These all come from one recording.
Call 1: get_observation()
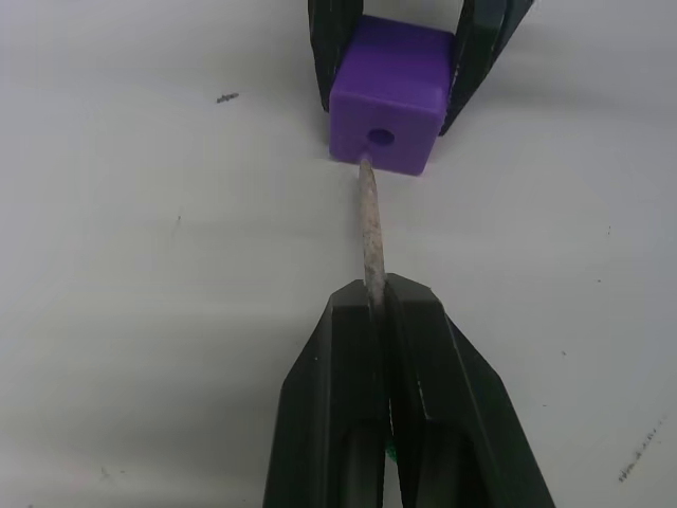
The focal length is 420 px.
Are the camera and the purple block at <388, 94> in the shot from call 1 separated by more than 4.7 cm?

yes

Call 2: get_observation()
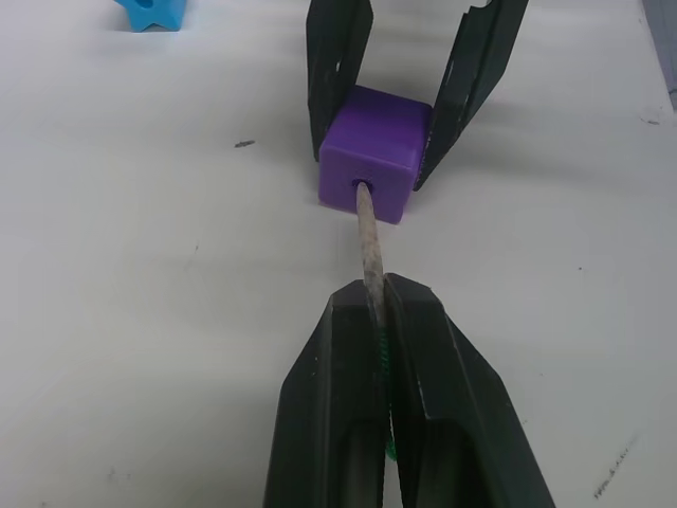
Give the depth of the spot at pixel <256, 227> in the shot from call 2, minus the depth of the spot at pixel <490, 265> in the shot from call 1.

2.7 cm

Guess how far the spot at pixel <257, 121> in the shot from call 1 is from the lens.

approximately 12.9 cm

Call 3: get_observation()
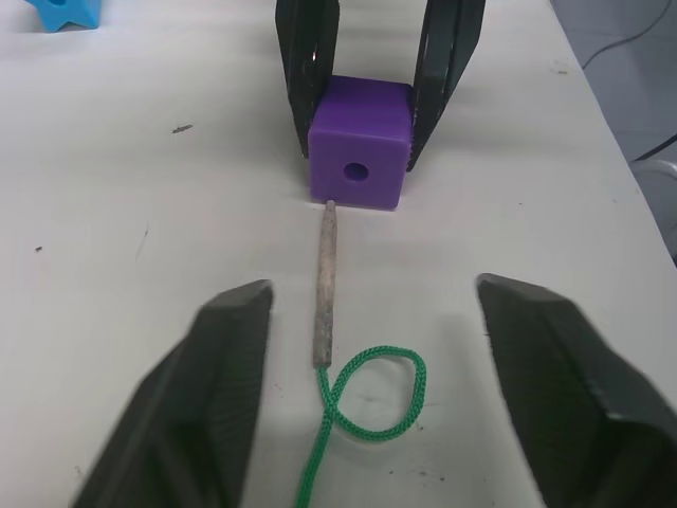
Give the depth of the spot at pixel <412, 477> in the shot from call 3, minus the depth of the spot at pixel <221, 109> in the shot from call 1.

-3.6 cm

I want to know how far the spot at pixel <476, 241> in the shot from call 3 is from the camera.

approximately 13.0 cm

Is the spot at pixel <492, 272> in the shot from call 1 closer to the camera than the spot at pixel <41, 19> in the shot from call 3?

yes

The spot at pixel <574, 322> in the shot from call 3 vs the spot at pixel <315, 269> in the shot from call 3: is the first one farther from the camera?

no

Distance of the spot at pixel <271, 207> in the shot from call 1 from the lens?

approximately 11.8 cm

